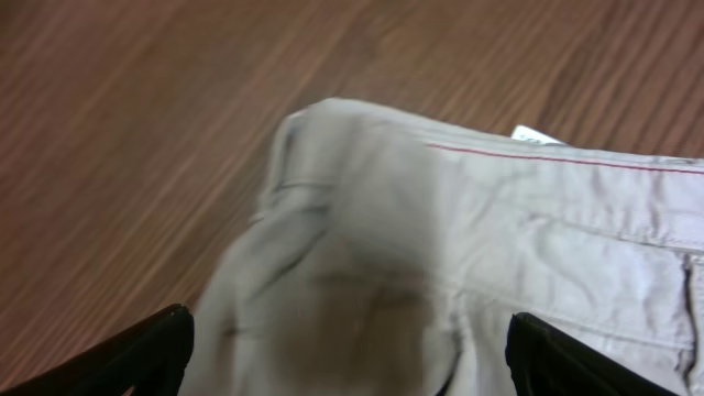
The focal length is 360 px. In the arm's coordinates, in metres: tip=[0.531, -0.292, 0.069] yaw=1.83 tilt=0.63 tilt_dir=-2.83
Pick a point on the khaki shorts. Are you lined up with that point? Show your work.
Khaki shorts: at (338, 270)
Where the gripper would land if lowered straight down: (355, 303)
Offset right in the picture ≈ -0.007 m
Offset up in the picture ≈ 0.013 m
Picture right, in the arm's axes = (cos(yaw), sin(yaw)) = (cos(1.83), sin(1.83)) = (-0.256, 0.967)
Picture up, in the arm's axes = (-sin(yaw), cos(yaw)) = (-0.967, -0.256)
Move = offset right × picture right + offset up × picture up = -0.007 × (-0.256, 0.967) + 0.013 × (-0.967, -0.256) = (-0.011, -0.010) m
Target = tip + move = (0.531, -0.292) + (-0.011, -0.010) = (0.520, -0.302) m
Length of the move = √((-0.011)² + (-0.010)²) = 0.015 m
Lined up (within 0.02 m)? 0.015 < 0.02, so yes
